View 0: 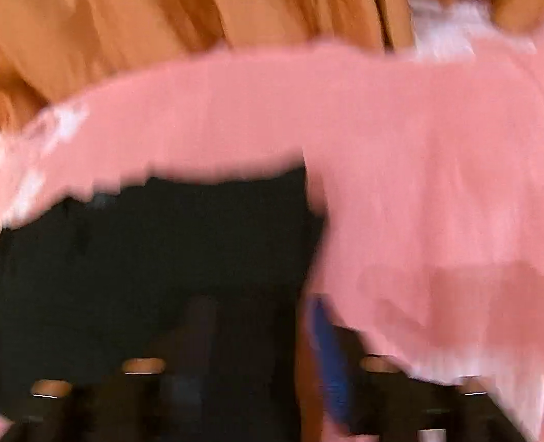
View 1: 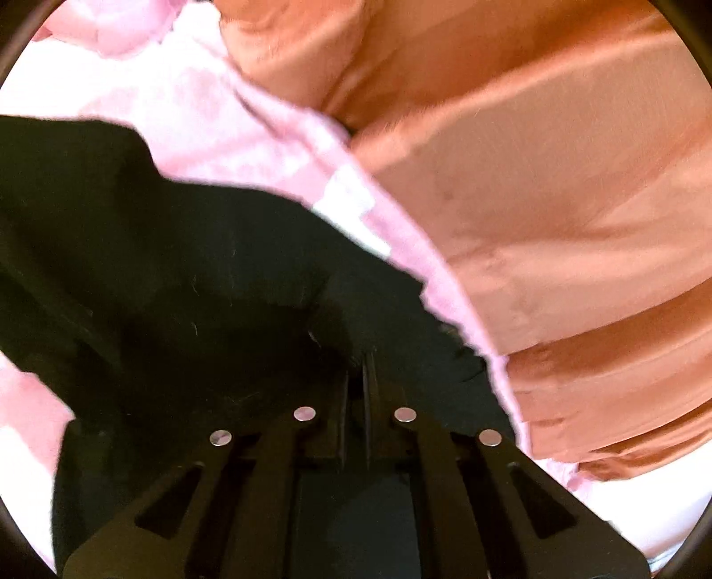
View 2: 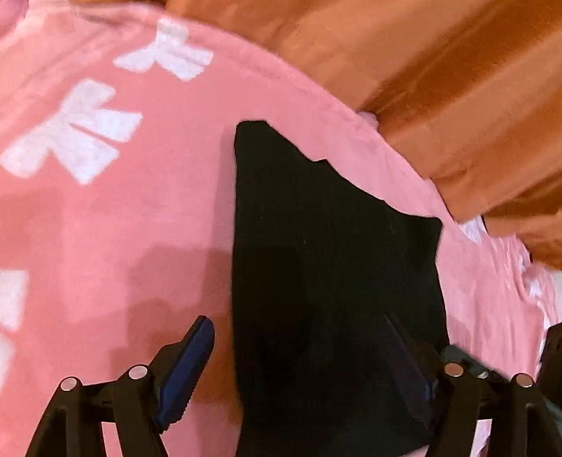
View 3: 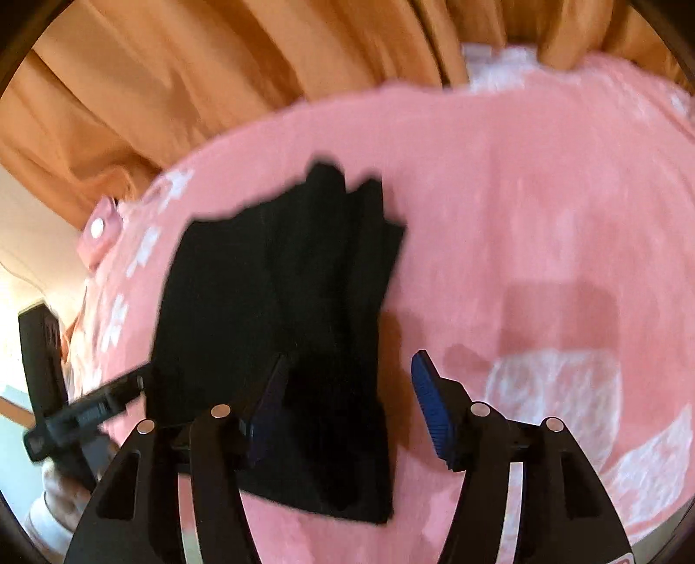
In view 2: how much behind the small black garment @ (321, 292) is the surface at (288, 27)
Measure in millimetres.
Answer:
Roughly 83 mm farther from the camera.
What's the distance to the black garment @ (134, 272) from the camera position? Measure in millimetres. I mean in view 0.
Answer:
Approximately 220 mm.
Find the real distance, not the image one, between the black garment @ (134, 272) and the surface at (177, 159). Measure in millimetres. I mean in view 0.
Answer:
Around 131 mm, point to point.
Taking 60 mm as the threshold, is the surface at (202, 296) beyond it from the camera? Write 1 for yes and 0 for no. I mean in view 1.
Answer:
1
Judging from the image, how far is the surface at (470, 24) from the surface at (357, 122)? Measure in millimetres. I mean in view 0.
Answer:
Best guess: 267 mm.
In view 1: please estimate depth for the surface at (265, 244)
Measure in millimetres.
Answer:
It's about 164 mm away.
